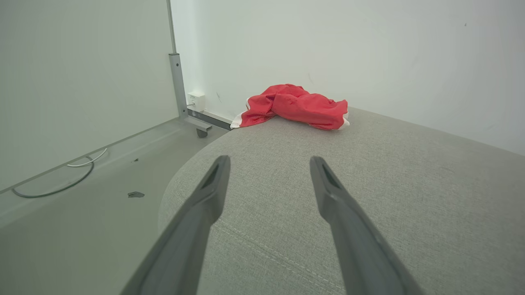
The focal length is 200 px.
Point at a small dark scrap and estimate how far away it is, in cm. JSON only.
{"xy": [133, 195], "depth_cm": 69.9}
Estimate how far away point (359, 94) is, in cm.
70.5
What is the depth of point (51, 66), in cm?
58.1
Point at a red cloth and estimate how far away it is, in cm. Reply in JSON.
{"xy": [285, 100], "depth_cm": 40.4}
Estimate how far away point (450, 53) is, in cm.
54.1
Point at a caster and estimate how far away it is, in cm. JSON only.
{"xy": [201, 133], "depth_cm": 102.9}
